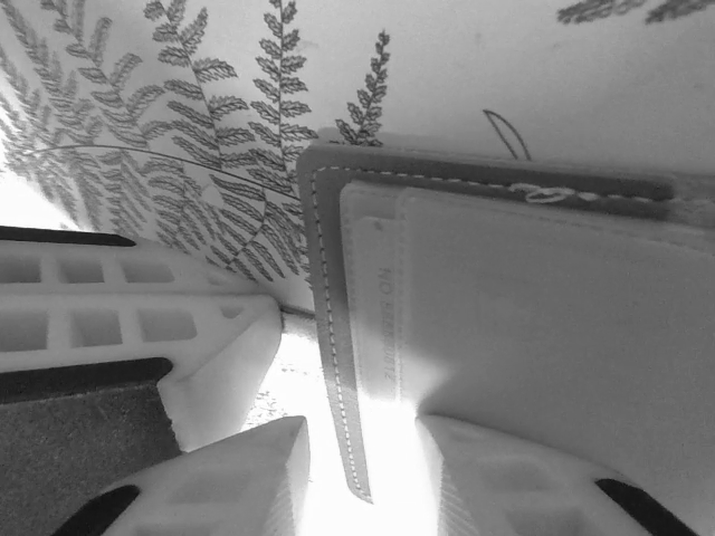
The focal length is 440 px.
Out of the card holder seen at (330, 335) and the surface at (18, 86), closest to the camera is the card holder seen at (330, 335).
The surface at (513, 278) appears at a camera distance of 65 mm.
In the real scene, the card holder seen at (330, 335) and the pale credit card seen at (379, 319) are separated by 16 mm, point to point.
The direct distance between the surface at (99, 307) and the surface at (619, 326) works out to 86 mm.
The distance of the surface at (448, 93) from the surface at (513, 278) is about 29 mm.
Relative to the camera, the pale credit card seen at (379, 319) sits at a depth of 84 mm.
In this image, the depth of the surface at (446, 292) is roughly 72 mm.
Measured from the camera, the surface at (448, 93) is 64 mm away.
